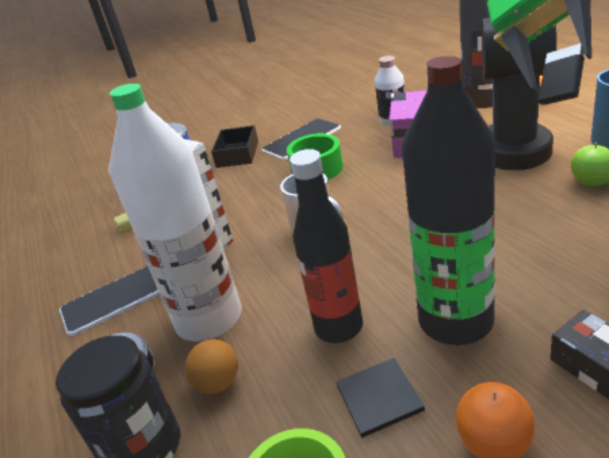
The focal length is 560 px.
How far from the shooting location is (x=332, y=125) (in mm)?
1122

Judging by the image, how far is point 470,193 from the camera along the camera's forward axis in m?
0.51

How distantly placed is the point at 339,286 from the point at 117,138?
0.909 ft

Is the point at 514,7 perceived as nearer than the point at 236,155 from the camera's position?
Yes

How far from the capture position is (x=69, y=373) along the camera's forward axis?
1.703ft

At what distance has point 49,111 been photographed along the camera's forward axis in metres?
1.51

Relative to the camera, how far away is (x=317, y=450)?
0.52 metres

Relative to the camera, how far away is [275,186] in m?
0.98

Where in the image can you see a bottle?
[387,87]

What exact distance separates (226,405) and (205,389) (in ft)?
0.10

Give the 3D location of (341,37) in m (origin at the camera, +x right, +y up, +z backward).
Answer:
(0.110, 0.568, -1.625)

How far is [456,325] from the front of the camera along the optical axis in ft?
1.99

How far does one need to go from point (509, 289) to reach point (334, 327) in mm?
221

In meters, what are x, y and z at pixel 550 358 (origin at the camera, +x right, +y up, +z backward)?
(0.257, -0.135, -0.582)

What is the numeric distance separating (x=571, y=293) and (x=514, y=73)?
34.9 cm

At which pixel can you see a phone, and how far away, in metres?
[311, 126], 1.133 metres

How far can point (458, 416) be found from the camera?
19.91 inches

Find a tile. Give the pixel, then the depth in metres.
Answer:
[379,397], 0.579 metres
